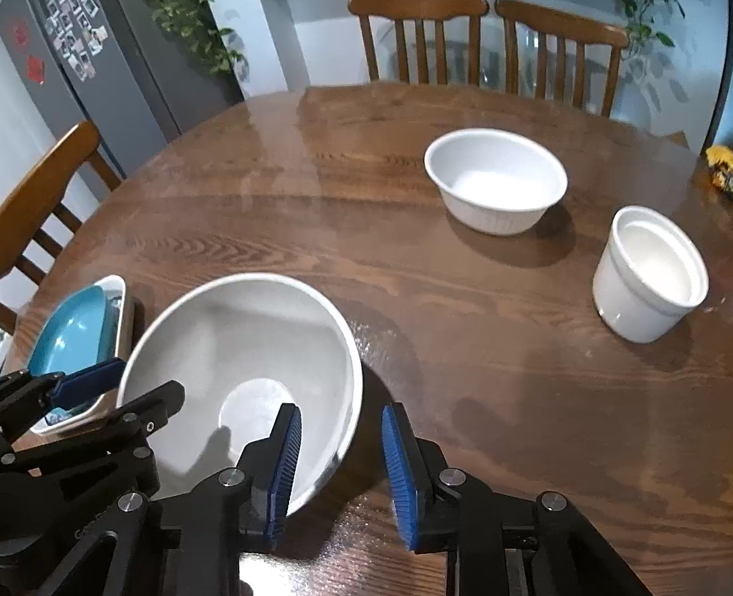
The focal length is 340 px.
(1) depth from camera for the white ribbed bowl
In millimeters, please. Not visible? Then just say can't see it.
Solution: 290 millimetres
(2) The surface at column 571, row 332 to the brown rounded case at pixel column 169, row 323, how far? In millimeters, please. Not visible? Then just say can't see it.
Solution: can't see it
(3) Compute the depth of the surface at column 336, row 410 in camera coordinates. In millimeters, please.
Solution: 171 millimetres
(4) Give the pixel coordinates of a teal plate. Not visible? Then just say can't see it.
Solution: column 73, row 327
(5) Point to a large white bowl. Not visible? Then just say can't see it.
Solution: column 247, row 333
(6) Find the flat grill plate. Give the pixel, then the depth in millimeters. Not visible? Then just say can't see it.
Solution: can't see it
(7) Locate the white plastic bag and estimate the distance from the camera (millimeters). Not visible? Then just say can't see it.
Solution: can't see it
